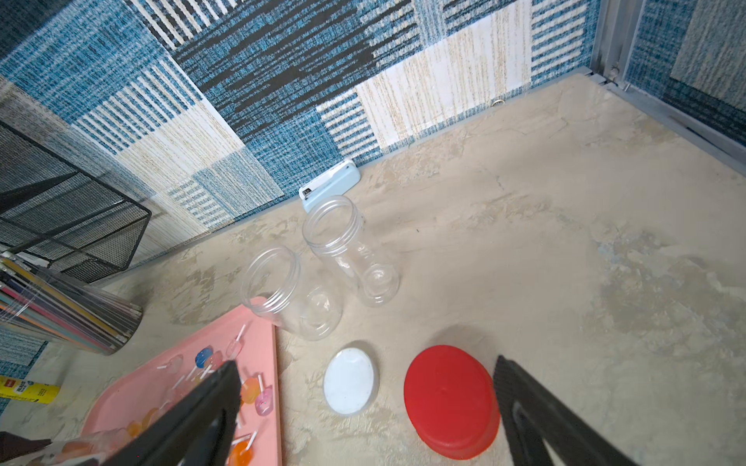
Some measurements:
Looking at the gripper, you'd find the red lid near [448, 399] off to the right in this shot.
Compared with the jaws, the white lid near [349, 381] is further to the left in the image.
